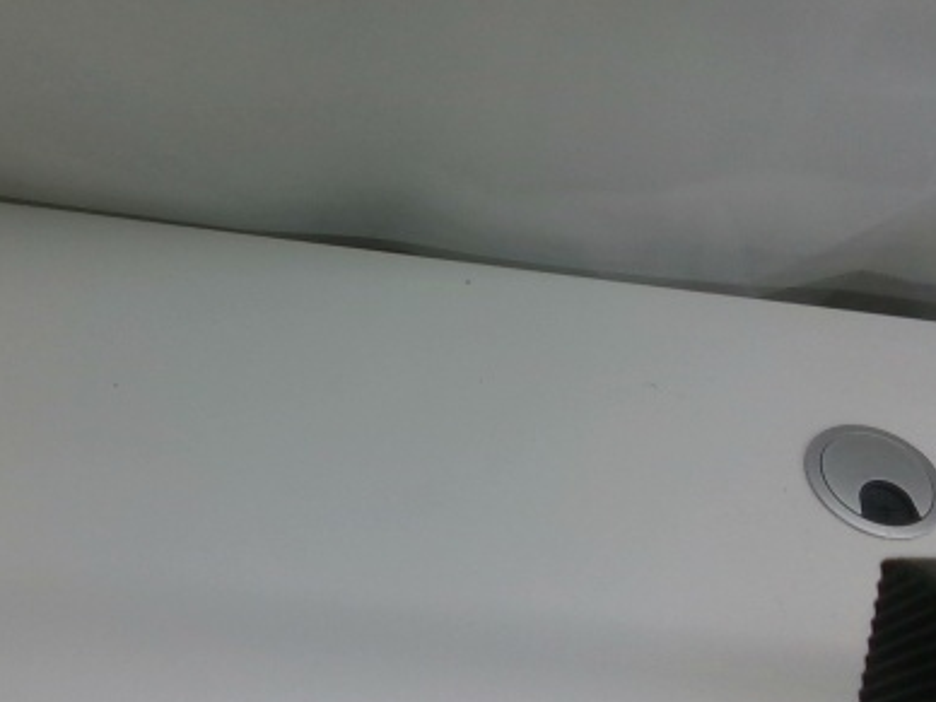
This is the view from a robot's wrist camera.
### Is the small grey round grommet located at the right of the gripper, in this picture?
yes

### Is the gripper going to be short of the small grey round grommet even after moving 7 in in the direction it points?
yes

